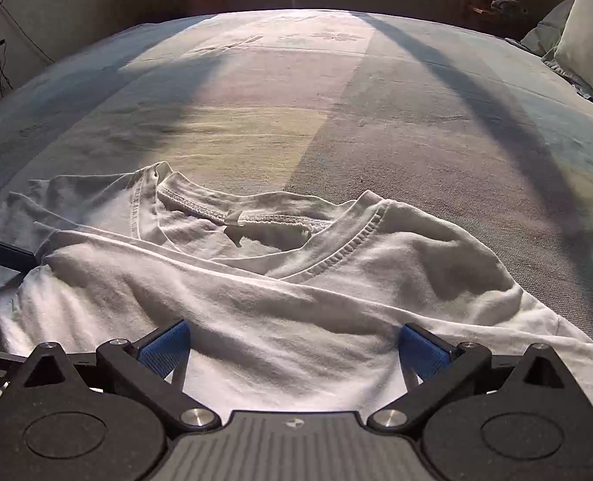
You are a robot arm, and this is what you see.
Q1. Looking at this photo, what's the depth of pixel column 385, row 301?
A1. 15.7 cm

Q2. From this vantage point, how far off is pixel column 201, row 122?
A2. 31.3 cm

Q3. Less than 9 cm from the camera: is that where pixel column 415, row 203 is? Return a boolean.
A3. false

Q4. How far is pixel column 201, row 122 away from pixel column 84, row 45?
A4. 207.4 cm

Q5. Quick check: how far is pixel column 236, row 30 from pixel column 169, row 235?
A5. 70.2 cm

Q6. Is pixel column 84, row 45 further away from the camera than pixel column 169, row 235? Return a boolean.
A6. true

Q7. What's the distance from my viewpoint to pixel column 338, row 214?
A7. 20.2 cm

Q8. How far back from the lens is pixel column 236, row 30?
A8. 67.6 cm

